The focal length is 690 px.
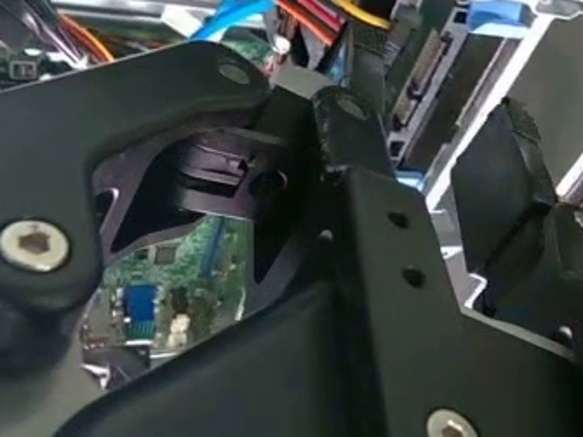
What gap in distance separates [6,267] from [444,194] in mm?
204

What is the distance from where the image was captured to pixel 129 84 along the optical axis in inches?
3.92

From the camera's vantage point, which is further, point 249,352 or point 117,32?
point 117,32

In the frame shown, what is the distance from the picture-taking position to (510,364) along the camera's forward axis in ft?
0.284

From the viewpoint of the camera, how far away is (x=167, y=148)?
0.105 m

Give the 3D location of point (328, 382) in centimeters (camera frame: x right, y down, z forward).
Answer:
(0.4, 1.7, 7.7)

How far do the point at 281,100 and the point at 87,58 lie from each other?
0.177m

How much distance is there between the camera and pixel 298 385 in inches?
2.96

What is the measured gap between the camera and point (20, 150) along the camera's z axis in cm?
8.2

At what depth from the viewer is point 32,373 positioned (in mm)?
74

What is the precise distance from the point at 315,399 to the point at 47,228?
1.29 inches

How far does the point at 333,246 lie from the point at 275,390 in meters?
0.025

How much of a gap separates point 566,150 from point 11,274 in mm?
217

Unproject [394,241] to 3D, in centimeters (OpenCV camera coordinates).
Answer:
(1.3, 0.3, 8.8)

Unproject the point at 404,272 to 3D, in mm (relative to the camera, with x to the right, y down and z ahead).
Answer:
(14, 7, 85)

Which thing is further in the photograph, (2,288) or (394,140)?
(394,140)

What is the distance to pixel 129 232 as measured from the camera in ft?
0.365

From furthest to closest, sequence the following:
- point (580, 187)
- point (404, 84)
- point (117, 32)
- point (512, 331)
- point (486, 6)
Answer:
point (117, 32) > point (580, 187) > point (404, 84) > point (486, 6) > point (512, 331)

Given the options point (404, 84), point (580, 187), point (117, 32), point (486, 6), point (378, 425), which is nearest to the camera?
point (378, 425)

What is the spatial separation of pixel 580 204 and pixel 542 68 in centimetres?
6.6

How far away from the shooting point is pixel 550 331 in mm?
101

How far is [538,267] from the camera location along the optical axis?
0.376 feet
